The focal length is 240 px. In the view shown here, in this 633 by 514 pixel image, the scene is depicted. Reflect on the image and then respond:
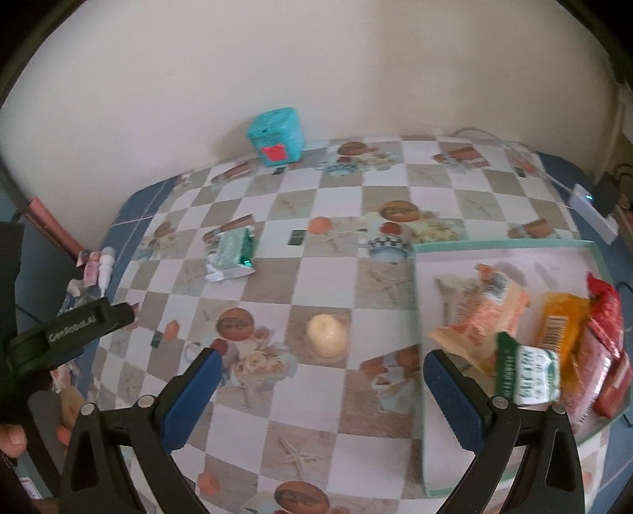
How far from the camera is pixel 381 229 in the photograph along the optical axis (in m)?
0.284

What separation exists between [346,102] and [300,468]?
523mm

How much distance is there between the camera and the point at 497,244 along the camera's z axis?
0.212 m

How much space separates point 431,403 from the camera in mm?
177

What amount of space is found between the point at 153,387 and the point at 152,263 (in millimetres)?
225

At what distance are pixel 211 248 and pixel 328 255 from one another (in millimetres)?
185

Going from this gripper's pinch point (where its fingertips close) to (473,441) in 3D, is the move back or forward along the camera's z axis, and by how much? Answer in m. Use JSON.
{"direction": "back", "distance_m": 0.074}

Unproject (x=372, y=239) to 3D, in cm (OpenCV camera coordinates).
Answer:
(6.0, -4.7, 28.1)

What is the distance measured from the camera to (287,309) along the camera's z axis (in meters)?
0.260

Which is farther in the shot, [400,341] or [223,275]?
[223,275]

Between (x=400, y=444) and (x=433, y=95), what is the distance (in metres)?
0.499

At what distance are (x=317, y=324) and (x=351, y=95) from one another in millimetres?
387

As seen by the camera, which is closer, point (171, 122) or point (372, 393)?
point (372, 393)

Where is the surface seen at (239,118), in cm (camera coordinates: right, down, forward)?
(-16.5, -32.3, 39.4)

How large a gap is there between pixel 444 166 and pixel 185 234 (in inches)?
17.63

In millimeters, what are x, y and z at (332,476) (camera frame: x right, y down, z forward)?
(10, 176, 164)

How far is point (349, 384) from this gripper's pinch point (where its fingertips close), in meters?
0.101

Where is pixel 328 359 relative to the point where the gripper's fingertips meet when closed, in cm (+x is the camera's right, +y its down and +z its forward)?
(0.6, 4.1, 9.4)

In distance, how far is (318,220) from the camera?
31.5 cm

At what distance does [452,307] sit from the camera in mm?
201

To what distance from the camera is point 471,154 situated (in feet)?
1.049

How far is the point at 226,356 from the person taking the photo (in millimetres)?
247

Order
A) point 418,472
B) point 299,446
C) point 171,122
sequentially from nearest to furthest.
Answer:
point 418,472 < point 299,446 < point 171,122

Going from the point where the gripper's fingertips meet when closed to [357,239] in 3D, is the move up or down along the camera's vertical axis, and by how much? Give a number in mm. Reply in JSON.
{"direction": "up", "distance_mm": 83}

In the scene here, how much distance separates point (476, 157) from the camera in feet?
1.034

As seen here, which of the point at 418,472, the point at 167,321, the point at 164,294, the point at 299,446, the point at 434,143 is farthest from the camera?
the point at 434,143
